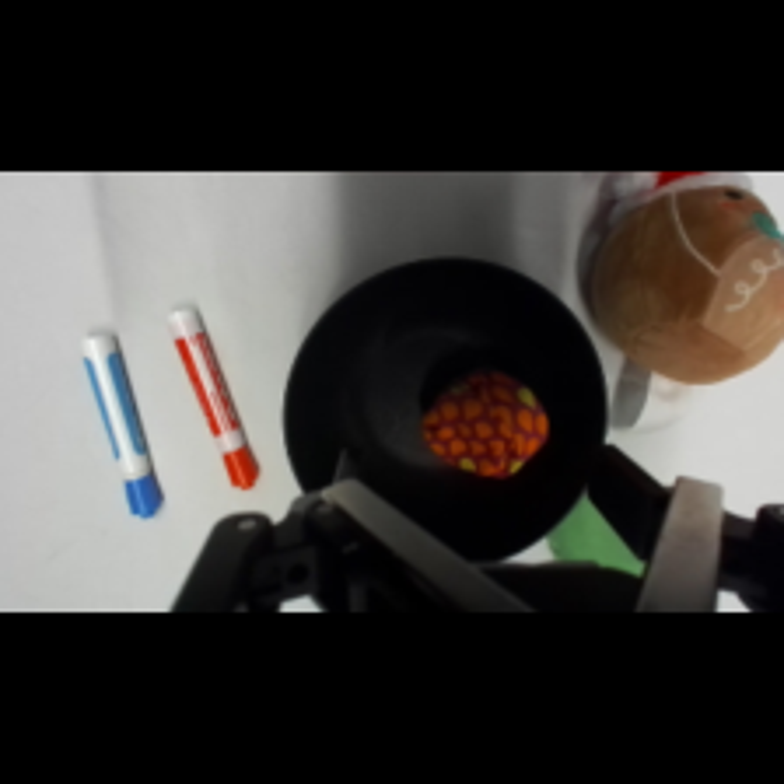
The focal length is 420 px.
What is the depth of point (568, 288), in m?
0.282
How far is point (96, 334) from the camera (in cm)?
27.4
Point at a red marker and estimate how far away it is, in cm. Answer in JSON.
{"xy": [215, 397], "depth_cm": 27.1}
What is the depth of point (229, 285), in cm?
27.2
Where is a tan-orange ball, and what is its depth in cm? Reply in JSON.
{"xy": [687, 281], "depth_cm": 20.8}
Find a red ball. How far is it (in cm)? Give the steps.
Pixel: (484, 421)
Edges: (451, 390), (523, 461)
Apparent size = sqrt((523 - 451)**2 + (461 - 390)**2) = 101 px
Actual size ~ 5.6 cm
Distance = focal length * actual size / apparent size = 420 * 5.6 / 101 = 23.3 cm
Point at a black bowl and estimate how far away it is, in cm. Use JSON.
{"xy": [351, 376], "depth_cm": 27.5}
